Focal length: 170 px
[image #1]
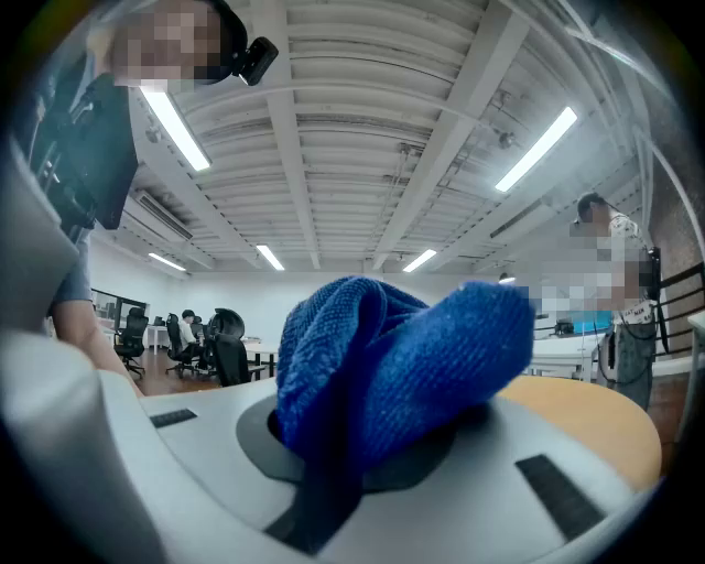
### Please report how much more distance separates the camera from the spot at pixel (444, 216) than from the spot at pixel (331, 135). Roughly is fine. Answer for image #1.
1.3 m

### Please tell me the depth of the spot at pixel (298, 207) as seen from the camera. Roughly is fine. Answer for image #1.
2.2 m

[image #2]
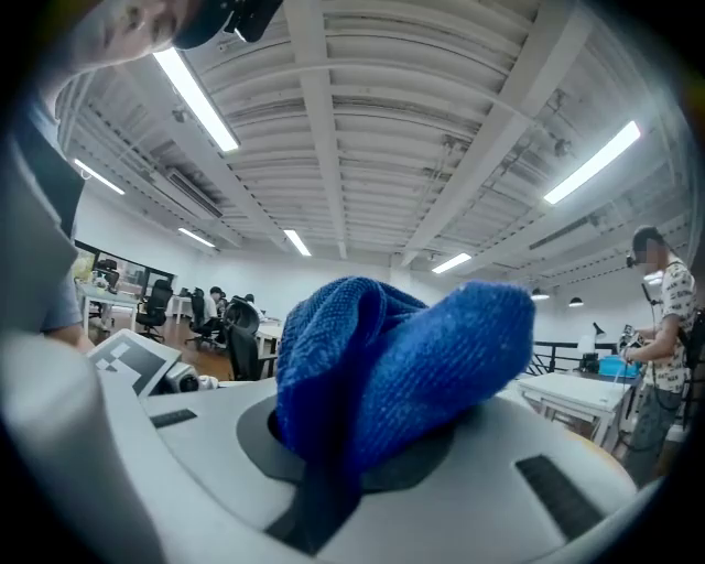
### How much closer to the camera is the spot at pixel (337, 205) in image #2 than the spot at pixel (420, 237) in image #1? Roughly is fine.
1.1 m

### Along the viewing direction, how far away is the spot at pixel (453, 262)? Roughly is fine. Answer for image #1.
4.4 m

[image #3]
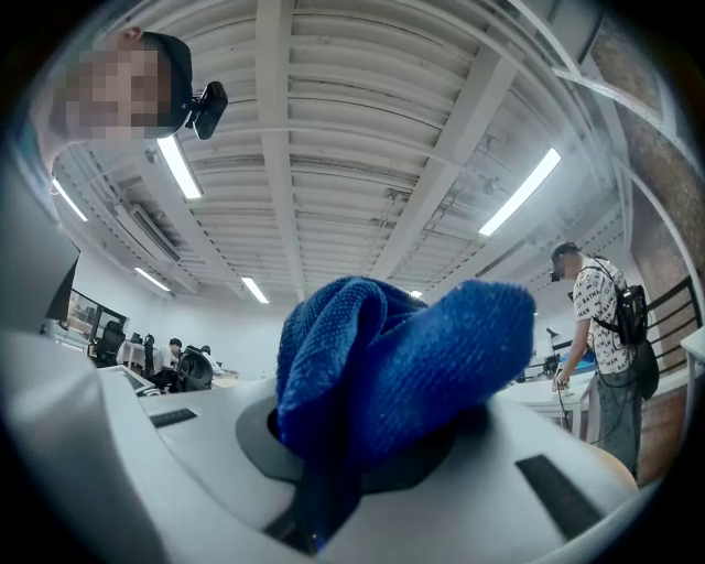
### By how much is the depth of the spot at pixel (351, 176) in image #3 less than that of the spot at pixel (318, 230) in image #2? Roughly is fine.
2.0 m

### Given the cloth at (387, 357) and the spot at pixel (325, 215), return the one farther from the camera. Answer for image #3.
the spot at pixel (325, 215)

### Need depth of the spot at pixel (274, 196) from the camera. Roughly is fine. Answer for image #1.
2.2 m

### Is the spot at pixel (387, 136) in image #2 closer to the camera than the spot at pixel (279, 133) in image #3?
no

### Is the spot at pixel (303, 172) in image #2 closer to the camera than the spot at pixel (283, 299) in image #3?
yes

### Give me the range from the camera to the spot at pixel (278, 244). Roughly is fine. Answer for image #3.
2.6 m

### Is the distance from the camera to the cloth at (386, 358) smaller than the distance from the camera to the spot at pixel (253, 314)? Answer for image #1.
yes

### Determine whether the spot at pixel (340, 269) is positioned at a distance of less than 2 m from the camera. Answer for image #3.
no

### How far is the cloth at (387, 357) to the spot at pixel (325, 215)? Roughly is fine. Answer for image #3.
2.2 m

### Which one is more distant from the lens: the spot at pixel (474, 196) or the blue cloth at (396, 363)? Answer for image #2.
the spot at pixel (474, 196)

